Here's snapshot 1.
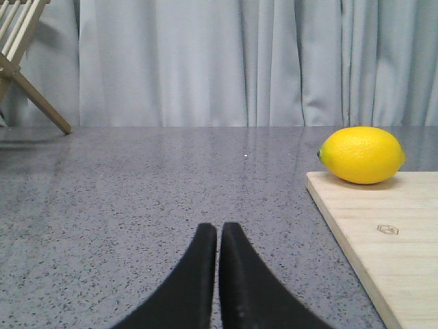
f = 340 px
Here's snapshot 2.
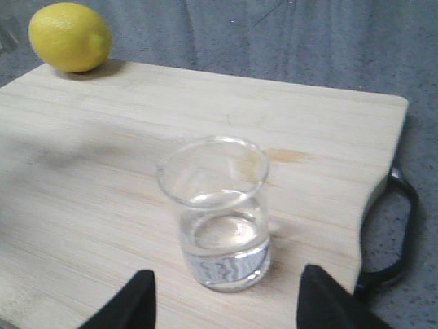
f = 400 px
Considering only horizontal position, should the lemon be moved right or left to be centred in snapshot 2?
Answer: Right.
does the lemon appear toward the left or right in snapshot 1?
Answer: Right.
